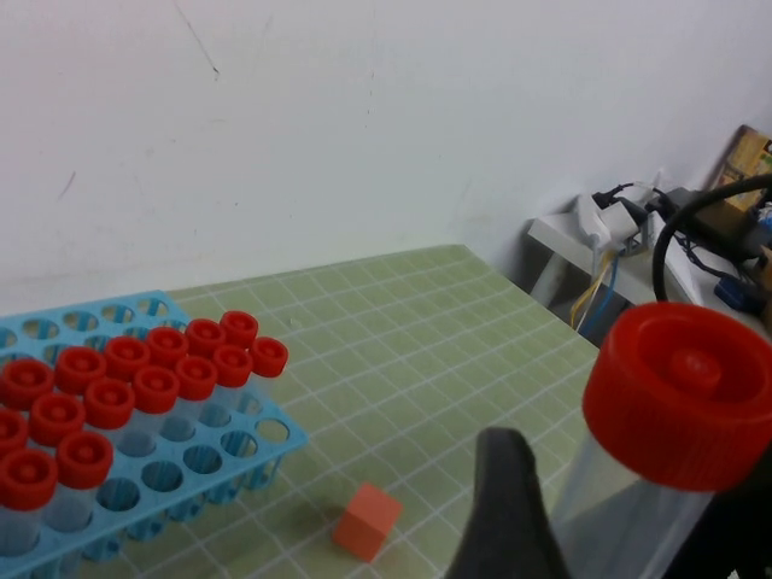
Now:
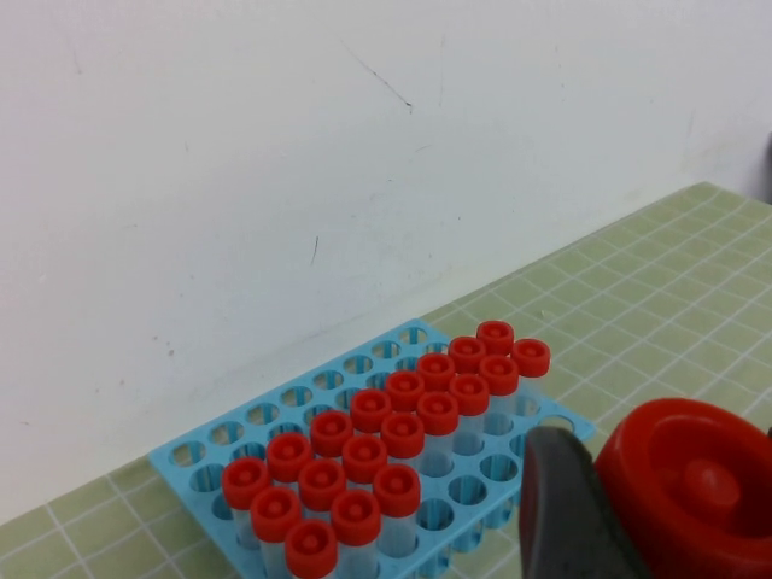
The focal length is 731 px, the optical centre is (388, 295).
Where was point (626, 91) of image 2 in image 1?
[422, 139]
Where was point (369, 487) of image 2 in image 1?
[52, 451]
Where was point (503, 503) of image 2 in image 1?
[196, 496]
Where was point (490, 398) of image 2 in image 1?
[215, 387]
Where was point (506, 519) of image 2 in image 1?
[193, 513]
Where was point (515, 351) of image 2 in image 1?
[255, 347]
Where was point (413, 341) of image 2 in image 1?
[151, 313]
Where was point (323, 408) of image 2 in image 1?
[25, 356]
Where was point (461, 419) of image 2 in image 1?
[178, 401]
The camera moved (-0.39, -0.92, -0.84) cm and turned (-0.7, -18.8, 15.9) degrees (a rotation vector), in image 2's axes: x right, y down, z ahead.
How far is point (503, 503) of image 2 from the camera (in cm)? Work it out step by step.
Same point in image 1: (196, 496)
Lens distortion: small
Corrected for the turn = (196, 496) rotated by (0.7, 18.8, -15.9) degrees = (497, 494)
Parallax in y = 494 - 503 = -9 px, too small to triangulate
Estimated depth ≈ 52.1 cm
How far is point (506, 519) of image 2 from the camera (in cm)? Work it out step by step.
Same point in image 1: (193, 513)
Lens distortion: small
Corrected for the turn = (193, 513) rotated by (0.7, 18.8, -15.9) degrees = (499, 511)
Parallax in y = 511 - 519 = -8 px, too small to triangulate
Estimated depth ≈ 53.3 cm
